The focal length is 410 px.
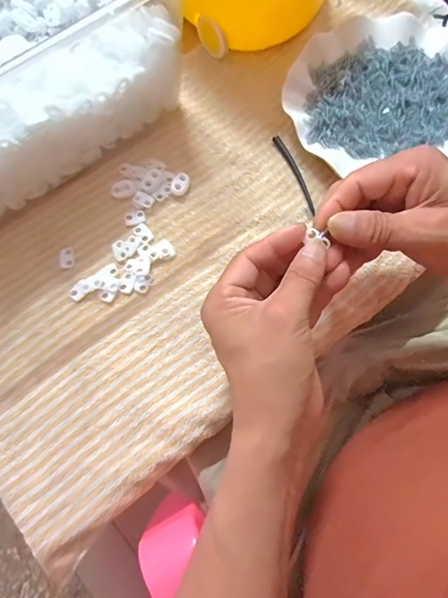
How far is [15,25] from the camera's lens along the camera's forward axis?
353 millimetres

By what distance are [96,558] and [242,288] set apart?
73.5 centimetres

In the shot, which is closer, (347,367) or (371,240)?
(371,240)

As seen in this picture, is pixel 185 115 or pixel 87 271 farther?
pixel 185 115

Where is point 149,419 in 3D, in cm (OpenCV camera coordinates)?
(-5.8, 9.3, 31.6)

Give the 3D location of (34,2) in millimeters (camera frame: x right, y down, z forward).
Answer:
(-165, -258, 355)

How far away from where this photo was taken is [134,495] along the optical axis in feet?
1.005

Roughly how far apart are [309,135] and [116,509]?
1.133ft

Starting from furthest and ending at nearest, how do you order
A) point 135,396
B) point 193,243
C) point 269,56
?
1. point 269,56
2. point 193,243
3. point 135,396

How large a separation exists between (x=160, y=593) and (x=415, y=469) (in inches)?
7.78

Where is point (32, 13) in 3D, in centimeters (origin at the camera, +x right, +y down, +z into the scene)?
(-16.7, -24.9, 35.6)

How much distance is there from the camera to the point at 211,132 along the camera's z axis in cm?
38.5

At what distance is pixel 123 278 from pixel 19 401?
12.6cm

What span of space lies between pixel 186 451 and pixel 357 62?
0.383 meters

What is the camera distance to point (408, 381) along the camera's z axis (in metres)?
0.363

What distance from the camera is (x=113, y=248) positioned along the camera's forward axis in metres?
0.357

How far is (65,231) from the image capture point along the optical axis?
0.364 metres

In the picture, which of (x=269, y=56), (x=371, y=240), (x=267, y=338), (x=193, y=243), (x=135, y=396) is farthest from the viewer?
(x=269, y=56)

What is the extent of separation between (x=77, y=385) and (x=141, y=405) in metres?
0.055

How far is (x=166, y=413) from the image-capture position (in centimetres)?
31.6

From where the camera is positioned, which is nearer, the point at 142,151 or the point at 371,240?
the point at 371,240

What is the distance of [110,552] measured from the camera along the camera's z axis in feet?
2.506

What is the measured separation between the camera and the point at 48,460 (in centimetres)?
31.2
